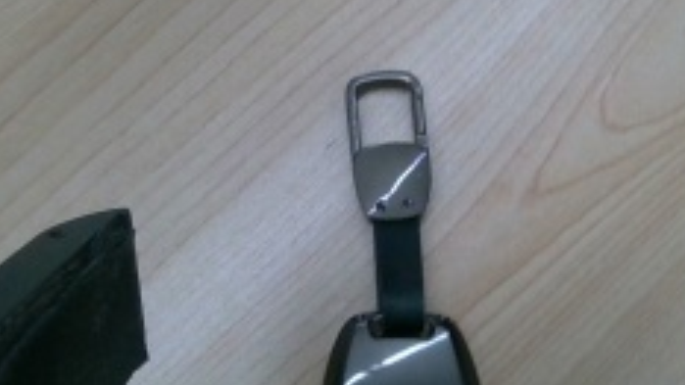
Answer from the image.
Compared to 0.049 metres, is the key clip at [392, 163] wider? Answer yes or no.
No

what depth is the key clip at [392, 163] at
0.170 metres.

